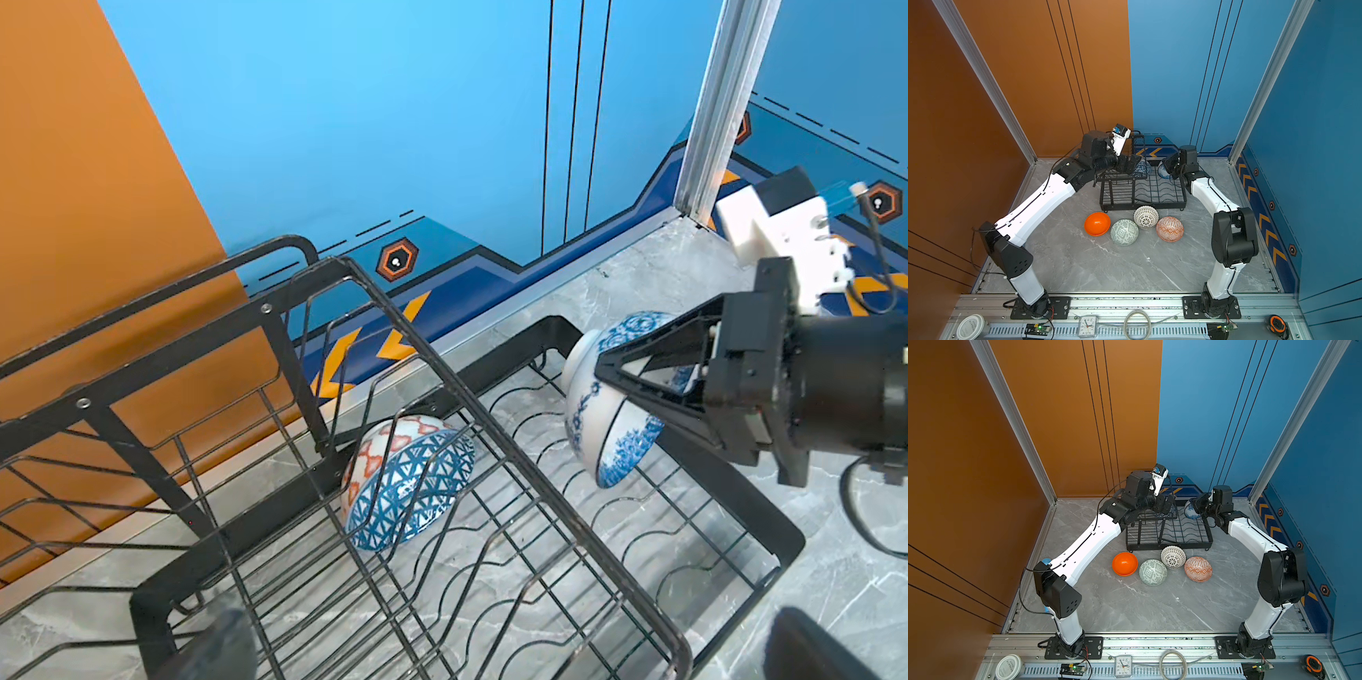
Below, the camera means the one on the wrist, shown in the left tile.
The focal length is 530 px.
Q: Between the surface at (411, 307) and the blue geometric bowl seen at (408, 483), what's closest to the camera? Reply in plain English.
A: Comparing how far the surface at (411, 307) and the blue geometric bowl seen at (408, 483) are from the camera, the nearer is the blue geometric bowl seen at (408, 483).
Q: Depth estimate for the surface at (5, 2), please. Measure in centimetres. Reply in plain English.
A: Relative to the camera, the surface at (5, 2) sits at a depth of 29.2 cm.
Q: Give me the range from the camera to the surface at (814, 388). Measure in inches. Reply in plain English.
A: From the viewpoint of this photo, the surface at (814, 388) is 7.8 in away.
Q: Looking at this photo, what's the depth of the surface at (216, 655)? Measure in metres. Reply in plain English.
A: The surface at (216, 655) has a depth from the camera of 0.086 m.
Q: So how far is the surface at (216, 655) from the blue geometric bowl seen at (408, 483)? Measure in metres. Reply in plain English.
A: Measured in 3D, the distance from the surface at (216, 655) to the blue geometric bowl seen at (408, 483) is 0.311 m.
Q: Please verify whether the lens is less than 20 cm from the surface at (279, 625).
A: No.
